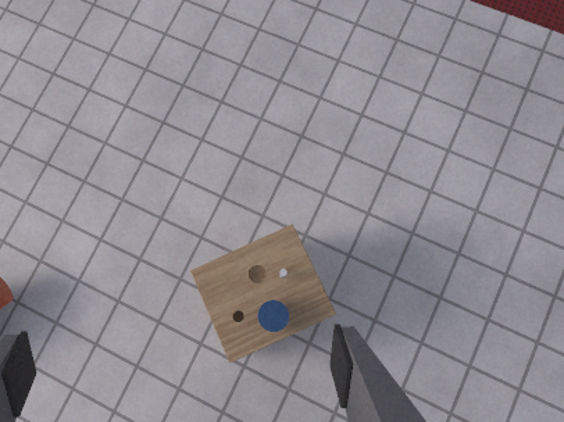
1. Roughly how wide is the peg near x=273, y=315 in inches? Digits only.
0.8
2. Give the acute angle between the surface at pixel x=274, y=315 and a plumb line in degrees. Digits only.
90
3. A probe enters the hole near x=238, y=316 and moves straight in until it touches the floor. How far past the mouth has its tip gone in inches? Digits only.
0.4
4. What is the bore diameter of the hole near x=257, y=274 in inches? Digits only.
0.5
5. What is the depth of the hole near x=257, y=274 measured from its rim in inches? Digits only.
0.2
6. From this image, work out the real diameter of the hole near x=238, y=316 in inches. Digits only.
0.3
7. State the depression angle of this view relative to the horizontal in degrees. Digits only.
78
